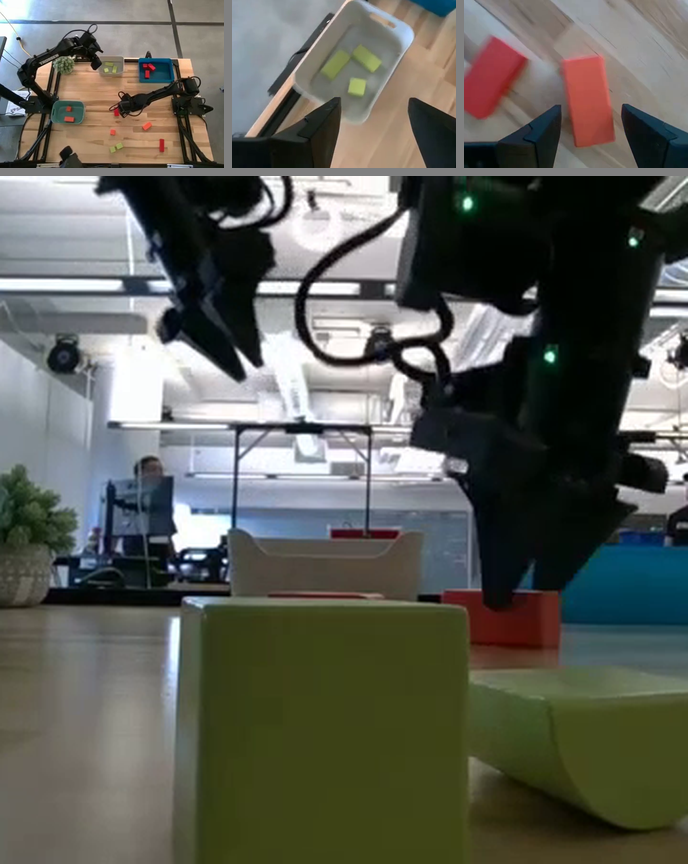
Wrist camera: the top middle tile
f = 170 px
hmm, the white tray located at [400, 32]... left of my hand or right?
Confirmed: right.
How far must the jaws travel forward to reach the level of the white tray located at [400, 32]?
0.226 m from the fingertips.
